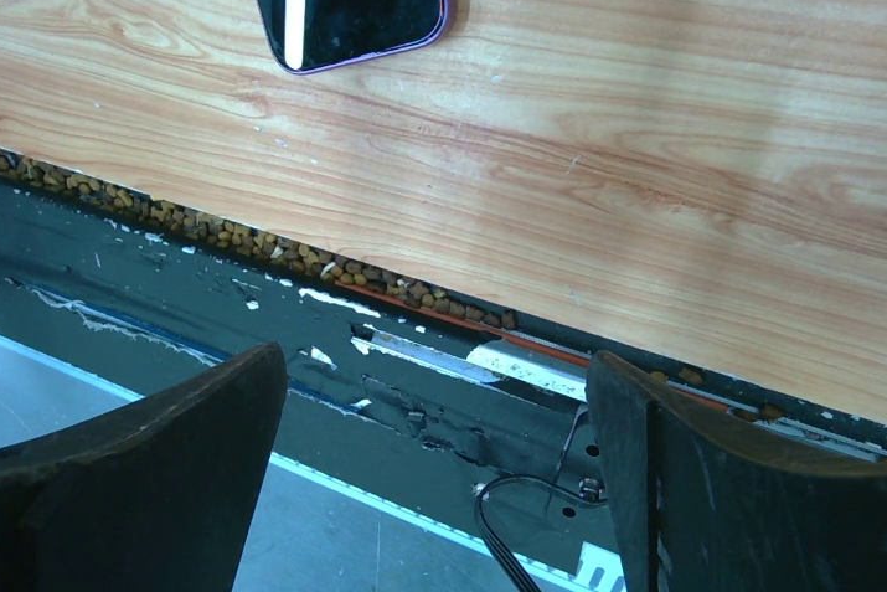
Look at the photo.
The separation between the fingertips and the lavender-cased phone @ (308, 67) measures 11.6 centimeters.
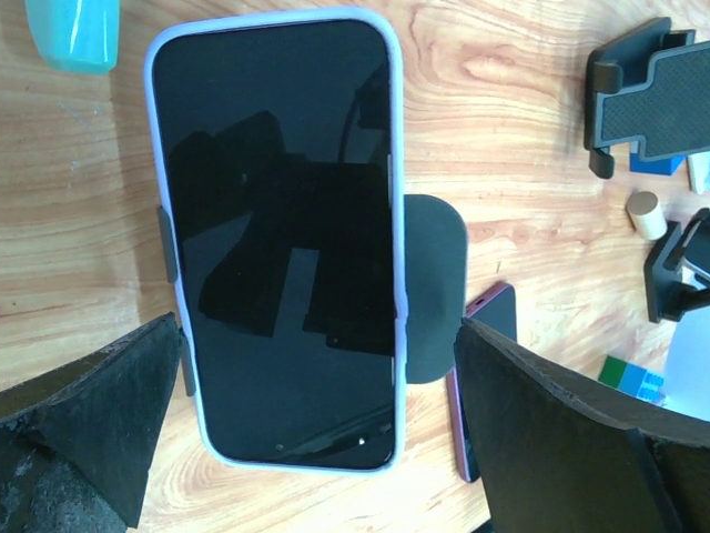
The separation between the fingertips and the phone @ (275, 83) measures 7.2 centimeters.
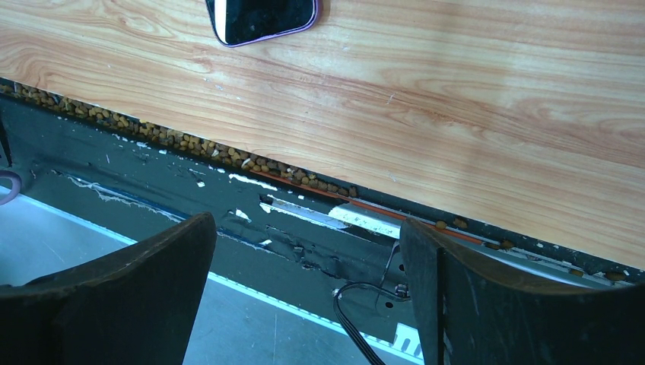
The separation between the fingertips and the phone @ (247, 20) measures 12.6 centimeters.
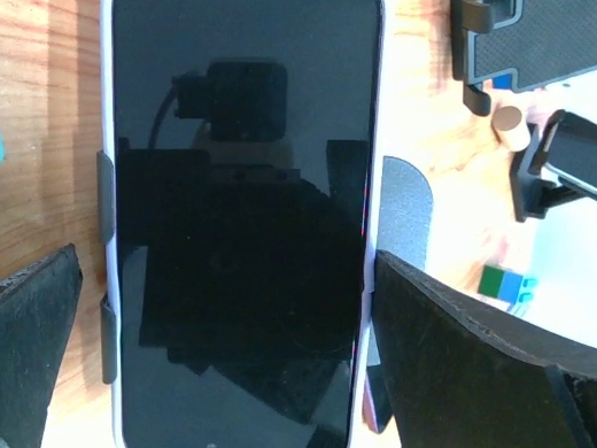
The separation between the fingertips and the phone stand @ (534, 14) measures 26.2 centimeters.
